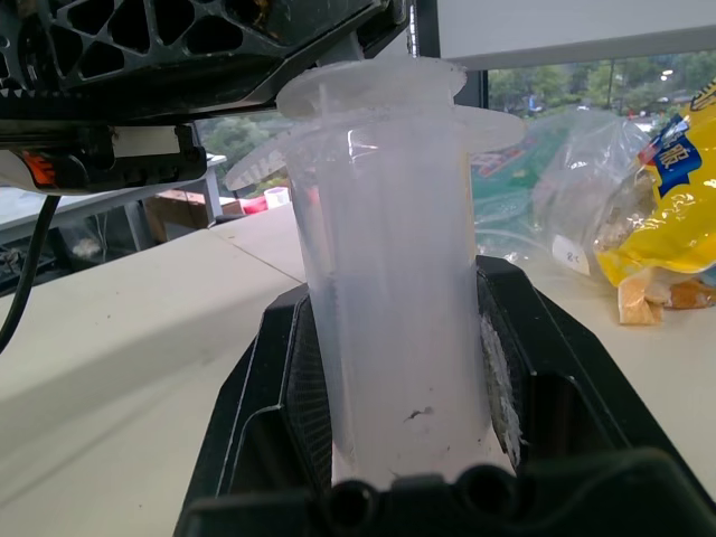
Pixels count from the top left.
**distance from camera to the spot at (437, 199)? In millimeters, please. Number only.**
77

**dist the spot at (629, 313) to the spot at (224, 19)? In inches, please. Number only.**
11.4

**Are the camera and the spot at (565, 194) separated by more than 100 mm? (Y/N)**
Y.

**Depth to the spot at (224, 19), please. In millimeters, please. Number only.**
69

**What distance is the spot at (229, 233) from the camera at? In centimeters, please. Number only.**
50.2

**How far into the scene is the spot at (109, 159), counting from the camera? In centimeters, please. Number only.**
10.4

